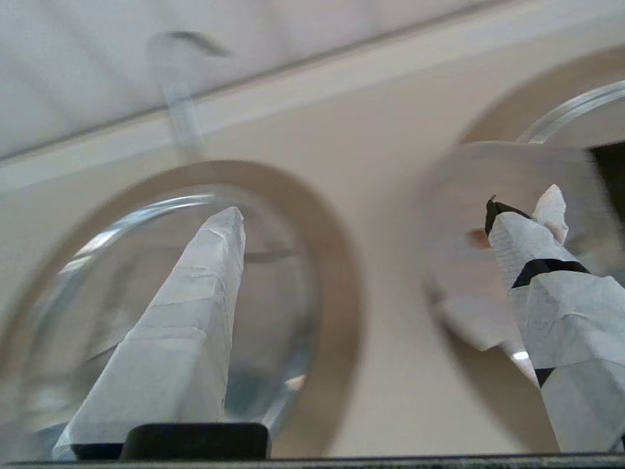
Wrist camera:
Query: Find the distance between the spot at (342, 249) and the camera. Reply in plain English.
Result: The spot at (342, 249) appears at a camera distance of 287 mm.
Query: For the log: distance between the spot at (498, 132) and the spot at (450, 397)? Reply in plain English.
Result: Measured in 3D, the distance from the spot at (498, 132) to the spot at (450, 397) is 179 mm.
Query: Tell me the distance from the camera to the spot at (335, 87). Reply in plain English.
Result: The z-distance from the camera to the spot at (335, 87) is 354 mm.
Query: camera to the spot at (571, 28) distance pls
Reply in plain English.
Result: In this image, the depth of the spot at (571, 28) is roughly 303 mm.
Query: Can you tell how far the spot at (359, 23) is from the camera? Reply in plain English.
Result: The distance between the lens and the spot at (359, 23) is 331 mm.
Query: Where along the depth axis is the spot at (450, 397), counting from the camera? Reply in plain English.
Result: The range from the camera to the spot at (450, 397) is 221 mm.
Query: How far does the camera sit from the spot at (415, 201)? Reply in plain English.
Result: The camera sees the spot at (415, 201) at a depth of 285 mm.
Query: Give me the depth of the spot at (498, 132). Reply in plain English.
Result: Relative to the camera, the spot at (498, 132) sits at a depth of 283 mm.
